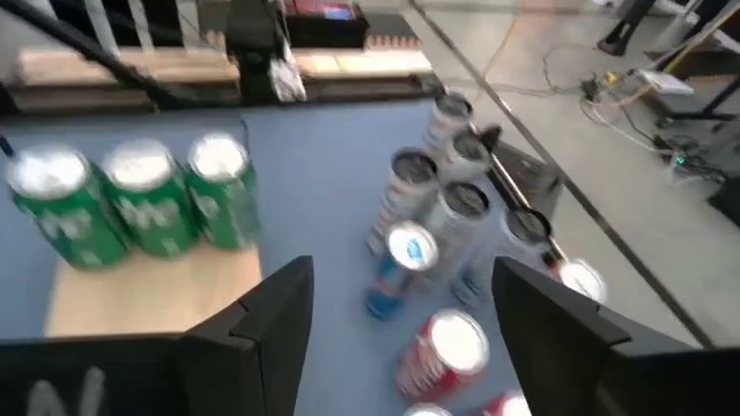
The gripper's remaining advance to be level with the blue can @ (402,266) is 9.1 inches.
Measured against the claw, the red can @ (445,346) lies right.
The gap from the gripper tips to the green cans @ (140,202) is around 12.1 inches.
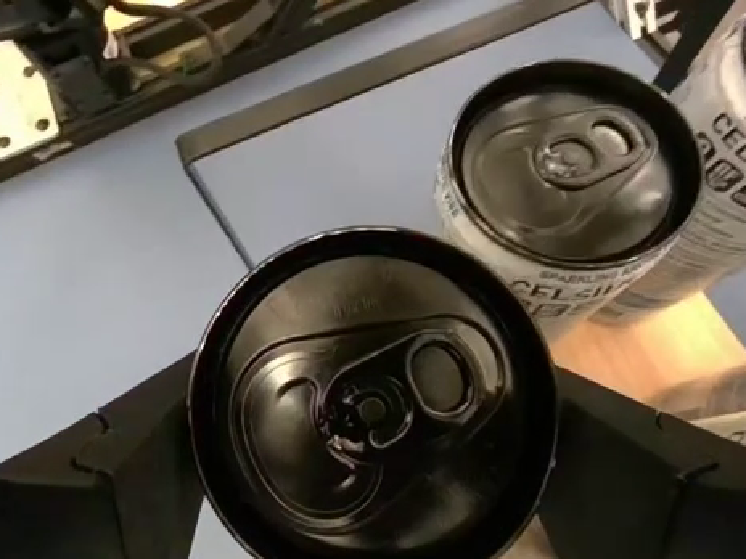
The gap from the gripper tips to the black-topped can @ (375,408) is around 1.0 inches.
